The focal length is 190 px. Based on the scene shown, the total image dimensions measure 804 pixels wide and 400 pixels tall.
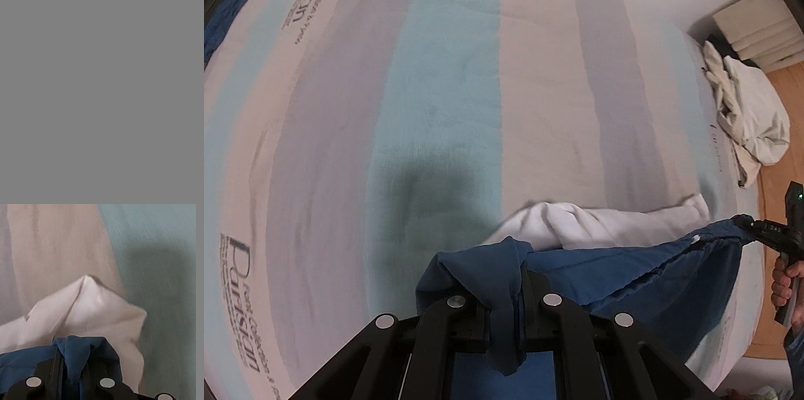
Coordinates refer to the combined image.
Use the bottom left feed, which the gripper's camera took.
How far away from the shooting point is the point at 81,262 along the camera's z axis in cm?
23.4

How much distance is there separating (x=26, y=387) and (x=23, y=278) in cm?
19.5

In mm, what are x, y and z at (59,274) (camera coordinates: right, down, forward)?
(-49, -36, 235)

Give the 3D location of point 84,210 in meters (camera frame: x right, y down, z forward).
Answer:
(-0.016, -0.126, 0.237)

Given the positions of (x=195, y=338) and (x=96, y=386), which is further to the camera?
(x=195, y=338)

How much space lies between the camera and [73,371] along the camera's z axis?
9.1 cm

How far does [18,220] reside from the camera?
0.821ft

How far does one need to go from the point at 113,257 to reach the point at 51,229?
0.095m

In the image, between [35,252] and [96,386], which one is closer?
[96,386]

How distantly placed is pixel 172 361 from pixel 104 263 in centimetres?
14.5

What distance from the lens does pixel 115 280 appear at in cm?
22.6

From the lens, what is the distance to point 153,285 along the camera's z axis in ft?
0.714

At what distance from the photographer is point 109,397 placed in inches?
2.90

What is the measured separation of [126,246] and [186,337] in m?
0.134

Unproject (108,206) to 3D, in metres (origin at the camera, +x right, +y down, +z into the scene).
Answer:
(0.018, -0.130, 0.233)

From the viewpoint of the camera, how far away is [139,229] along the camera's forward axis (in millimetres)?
227

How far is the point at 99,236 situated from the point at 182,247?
0.357 ft

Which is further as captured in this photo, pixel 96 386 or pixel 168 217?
pixel 168 217

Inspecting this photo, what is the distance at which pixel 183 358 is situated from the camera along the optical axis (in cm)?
20.1

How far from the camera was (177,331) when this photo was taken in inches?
8.13

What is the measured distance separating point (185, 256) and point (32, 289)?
0.203 metres
